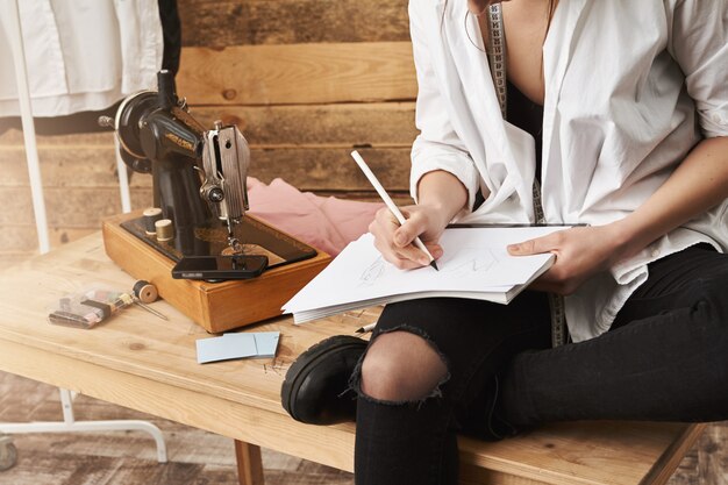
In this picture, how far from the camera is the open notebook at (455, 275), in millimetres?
Roughly 1487 millimetres from the viewpoint.

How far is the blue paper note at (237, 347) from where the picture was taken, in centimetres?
169.4 centimetres or so.

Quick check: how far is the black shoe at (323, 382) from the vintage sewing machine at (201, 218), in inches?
About 19.8 inches apart.

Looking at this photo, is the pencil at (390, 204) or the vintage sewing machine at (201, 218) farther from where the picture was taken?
That would be the vintage sewing machine.

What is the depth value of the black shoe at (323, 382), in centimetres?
Maybe 147.5 centimetres.

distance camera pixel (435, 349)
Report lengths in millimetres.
It's about 1452 millimetres away.

